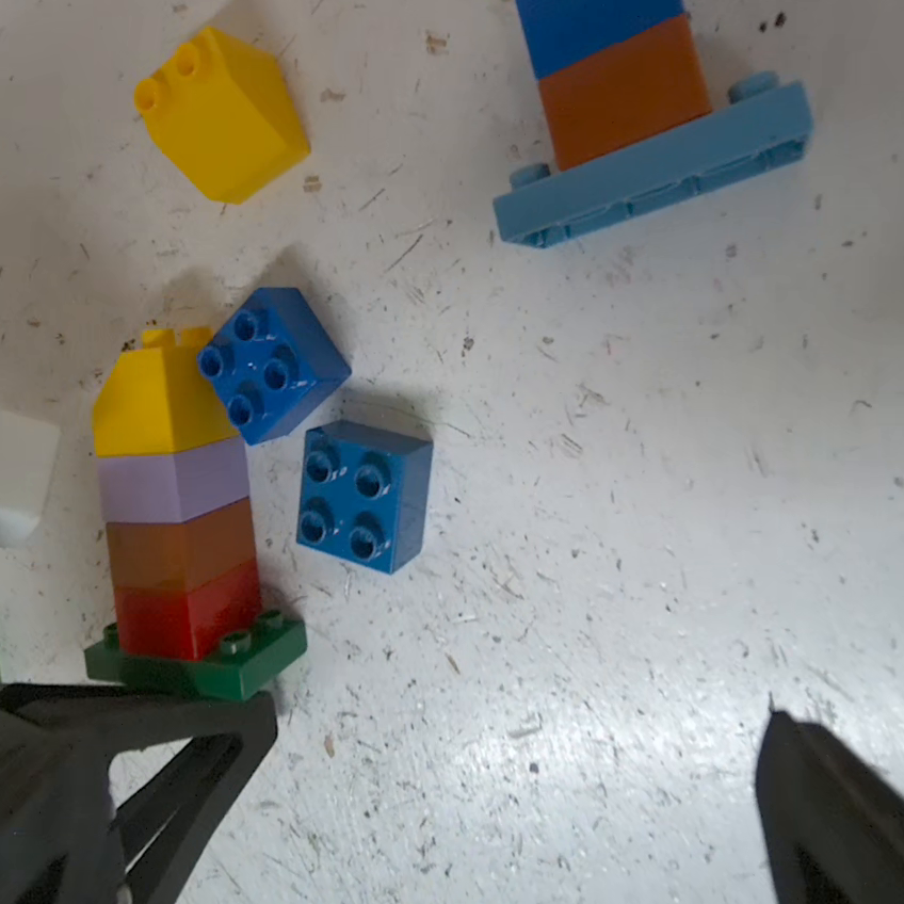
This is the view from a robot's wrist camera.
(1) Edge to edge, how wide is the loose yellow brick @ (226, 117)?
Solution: 41 millimetres.
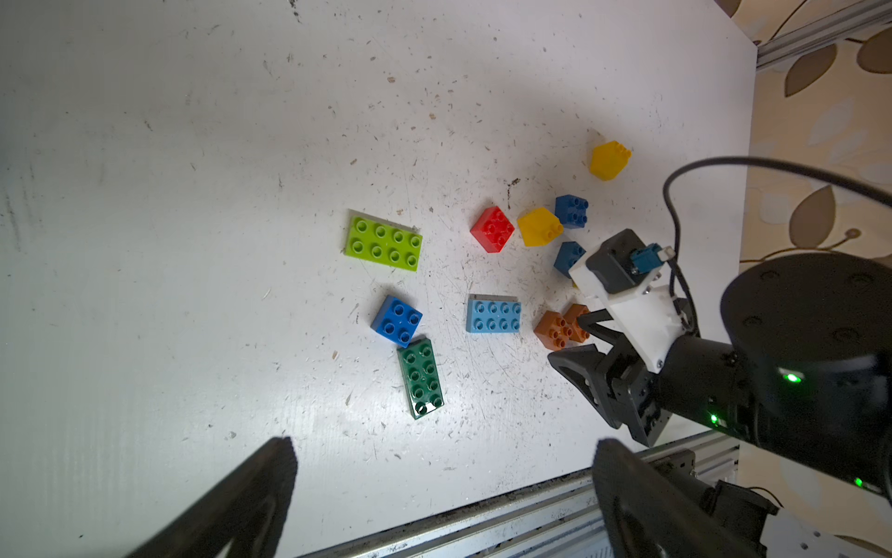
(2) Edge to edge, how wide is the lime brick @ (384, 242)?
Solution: 32 millimetres.
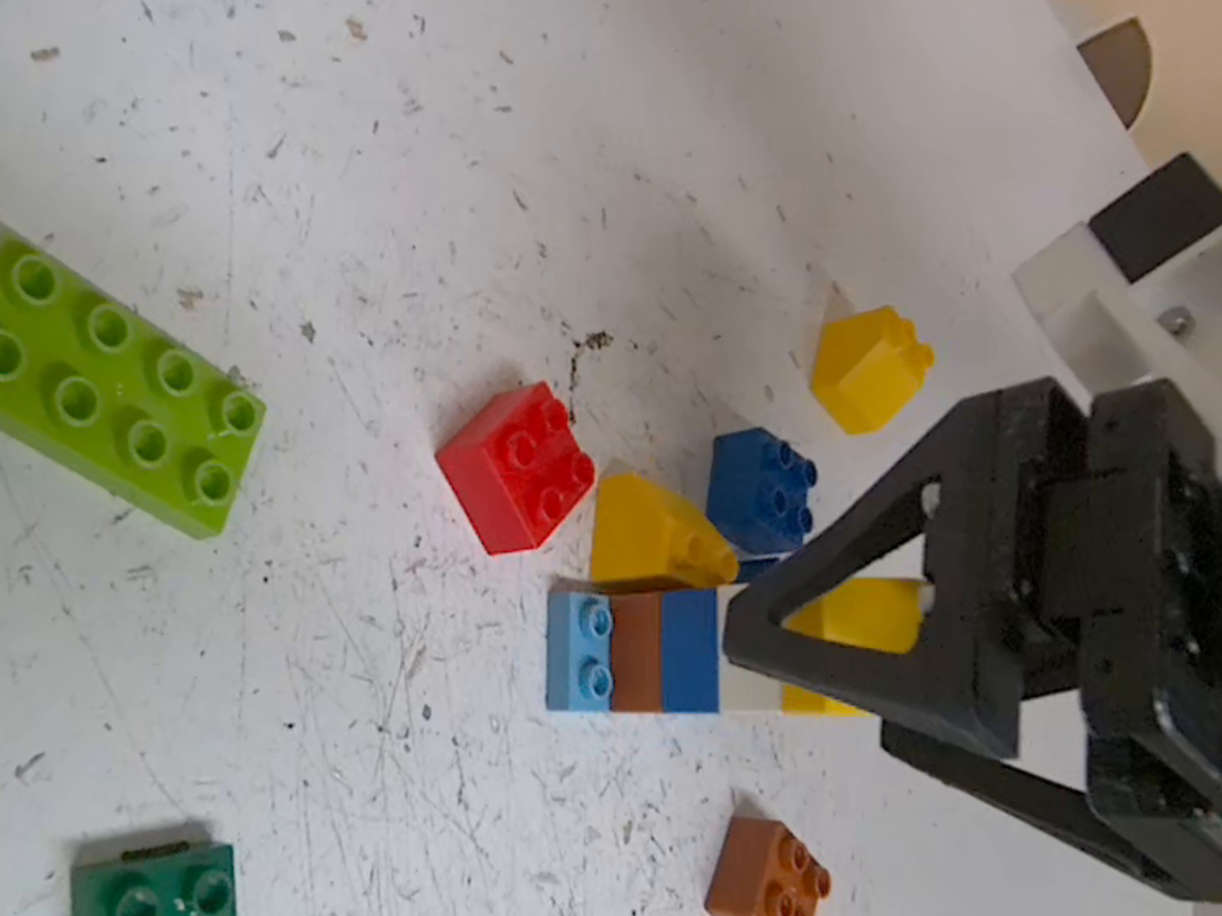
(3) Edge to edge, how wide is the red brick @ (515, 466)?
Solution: 36 millimetres.
